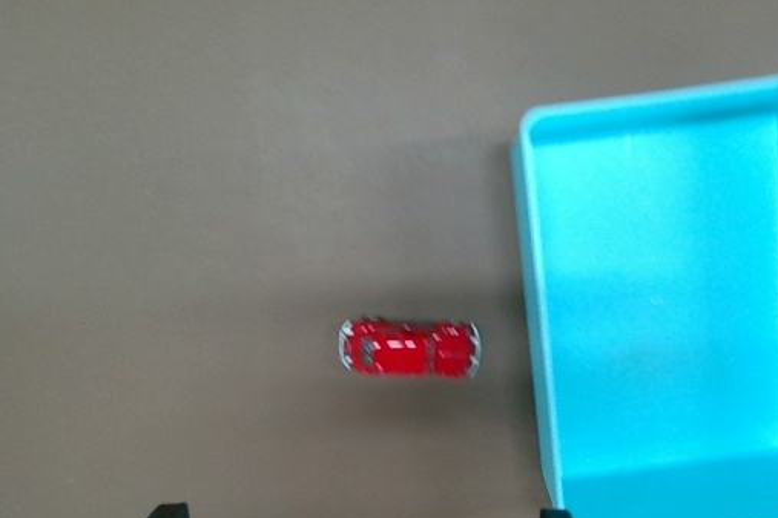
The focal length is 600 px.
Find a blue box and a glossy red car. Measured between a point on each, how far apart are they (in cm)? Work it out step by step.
Blue box: at (703, 227), depth: about 49.7 cm
Glossy red car: at (376, 344), depth: about 47.5 cm
Difference in the image plane: about 29.0 cm
Depth difference = 49.7 - 47.5 = 2.2 cm
Distance = sqrt(difference in the image plane^2 + depth difference^2) = sqrt(29.0^2 + 2.2^2) = 29.1 cm
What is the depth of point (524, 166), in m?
0.406
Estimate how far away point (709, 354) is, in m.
0.516
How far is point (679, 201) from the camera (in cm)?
49.3
